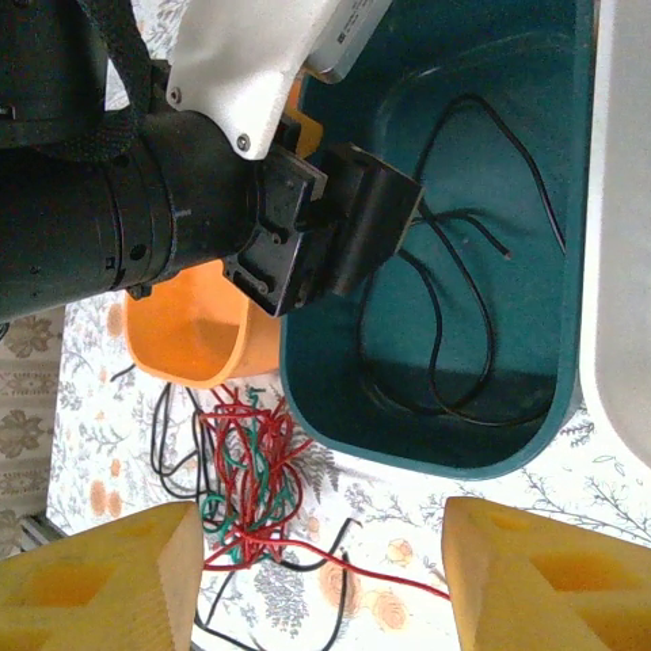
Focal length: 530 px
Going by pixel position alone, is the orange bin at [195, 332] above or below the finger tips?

above

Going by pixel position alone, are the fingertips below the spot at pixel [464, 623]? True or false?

false

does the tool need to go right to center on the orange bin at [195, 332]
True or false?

false

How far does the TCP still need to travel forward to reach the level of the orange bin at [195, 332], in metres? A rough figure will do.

~0.36m

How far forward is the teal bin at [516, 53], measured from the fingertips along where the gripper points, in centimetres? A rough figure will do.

~25cm

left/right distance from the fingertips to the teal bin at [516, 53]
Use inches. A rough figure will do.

right: 4in

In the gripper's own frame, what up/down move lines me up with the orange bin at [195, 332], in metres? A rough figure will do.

down: 0.13m

